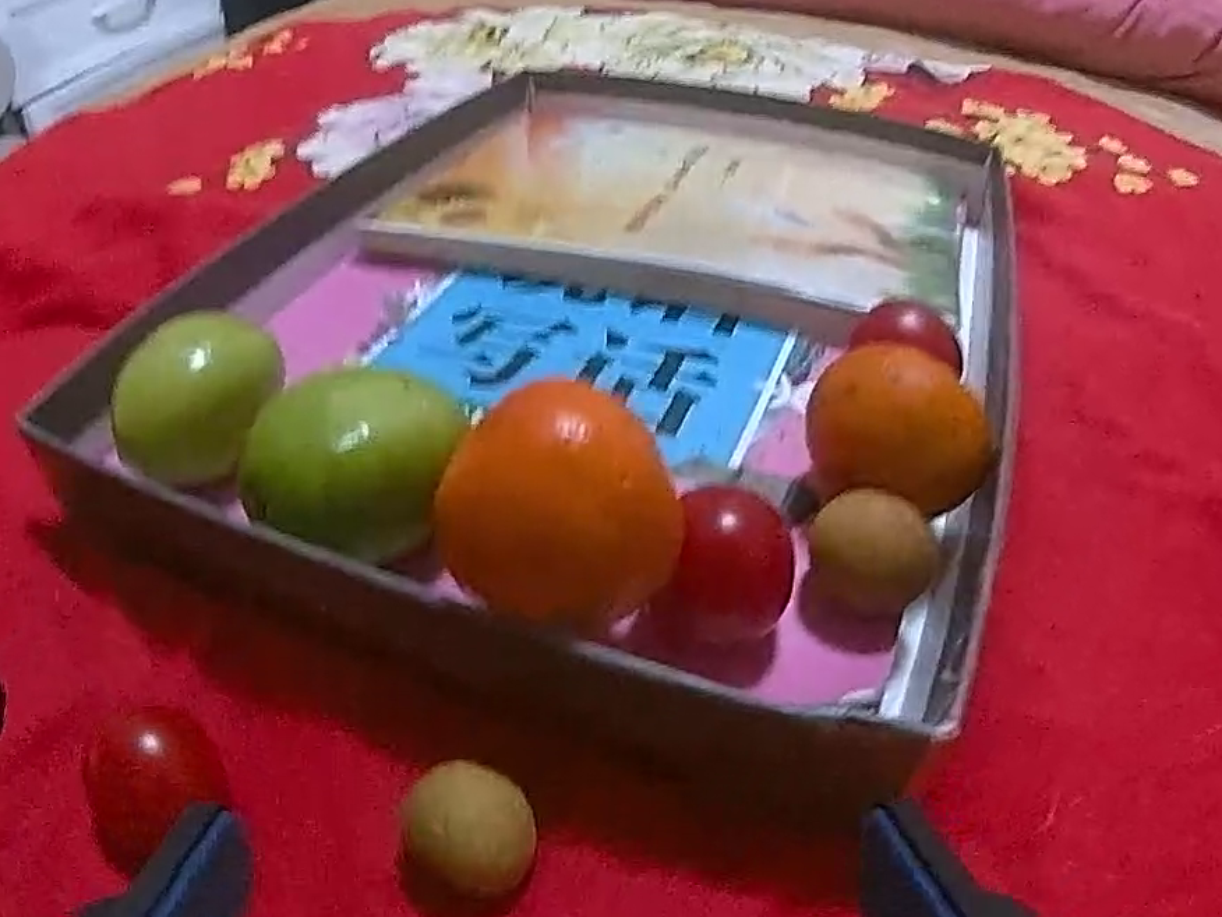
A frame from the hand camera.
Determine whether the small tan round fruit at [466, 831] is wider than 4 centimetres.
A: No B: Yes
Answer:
A
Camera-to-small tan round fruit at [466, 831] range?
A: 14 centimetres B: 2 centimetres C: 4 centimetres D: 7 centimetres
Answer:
A
